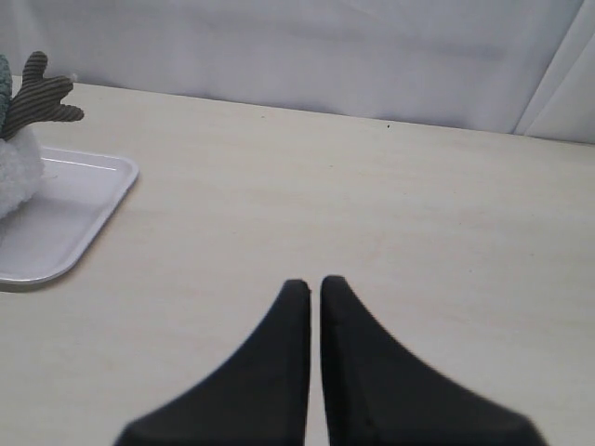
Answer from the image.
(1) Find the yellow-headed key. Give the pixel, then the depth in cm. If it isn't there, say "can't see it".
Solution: can't see it
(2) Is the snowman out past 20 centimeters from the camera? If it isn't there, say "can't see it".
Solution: yes
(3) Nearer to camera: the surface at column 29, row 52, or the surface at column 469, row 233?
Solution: the surface at column 469, row 233
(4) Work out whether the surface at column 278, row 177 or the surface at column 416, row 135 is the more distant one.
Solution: the surface at column 416, row 135
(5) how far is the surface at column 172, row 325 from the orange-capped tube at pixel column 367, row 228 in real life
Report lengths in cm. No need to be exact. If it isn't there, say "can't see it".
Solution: can't see it
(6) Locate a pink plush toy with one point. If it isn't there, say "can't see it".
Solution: can't see it
